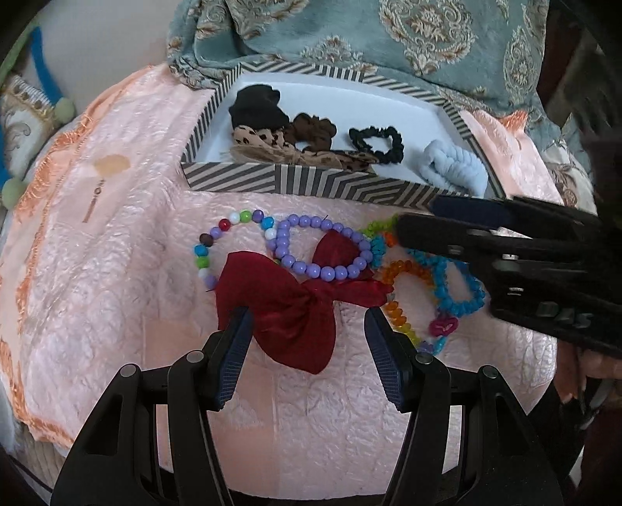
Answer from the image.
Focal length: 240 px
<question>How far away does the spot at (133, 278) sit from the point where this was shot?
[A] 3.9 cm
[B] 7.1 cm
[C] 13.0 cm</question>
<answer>C</answer>
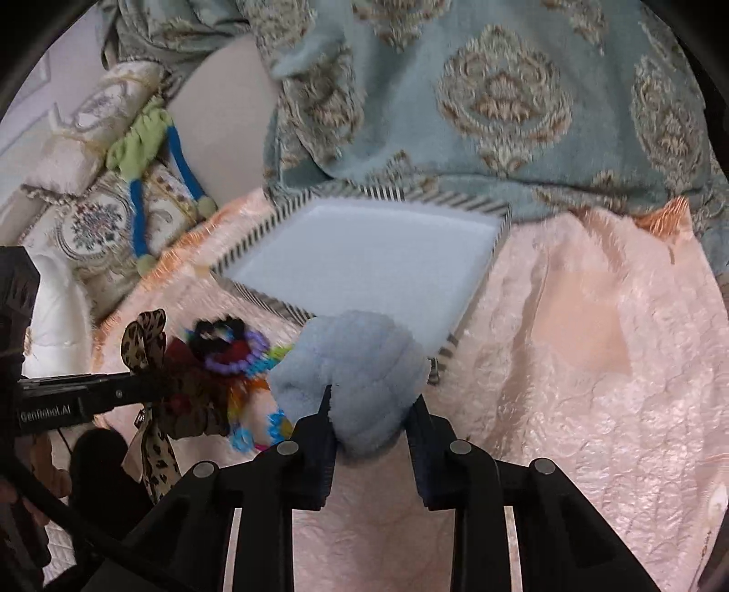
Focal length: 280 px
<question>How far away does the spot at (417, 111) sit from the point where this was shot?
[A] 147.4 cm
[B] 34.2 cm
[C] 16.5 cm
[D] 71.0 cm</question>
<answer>B</answer>
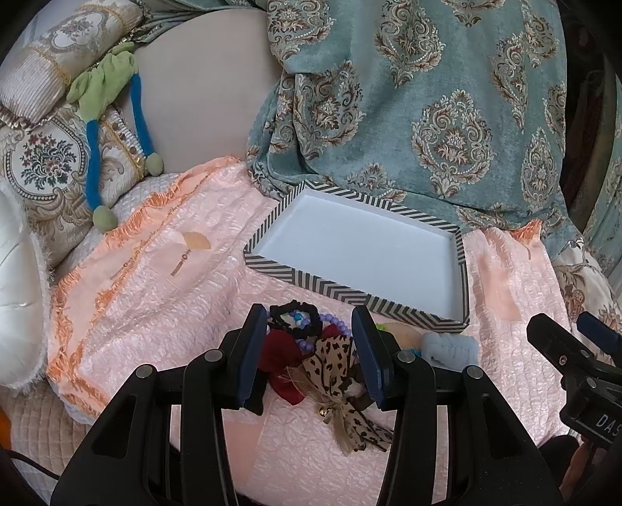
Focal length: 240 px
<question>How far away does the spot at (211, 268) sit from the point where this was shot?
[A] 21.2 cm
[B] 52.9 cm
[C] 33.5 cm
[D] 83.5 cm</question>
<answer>C</answer>
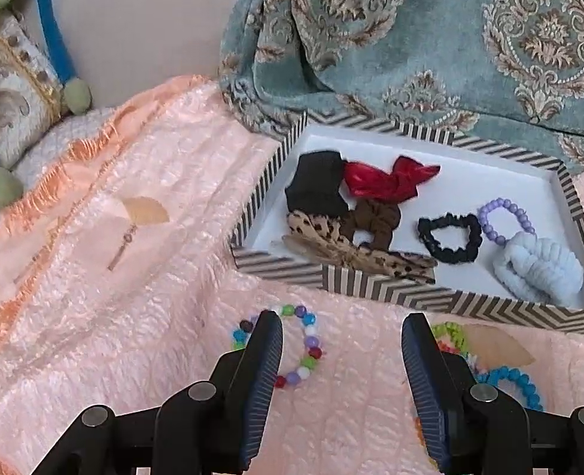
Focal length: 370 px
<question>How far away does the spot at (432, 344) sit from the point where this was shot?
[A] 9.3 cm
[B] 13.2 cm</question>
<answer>A</answer>
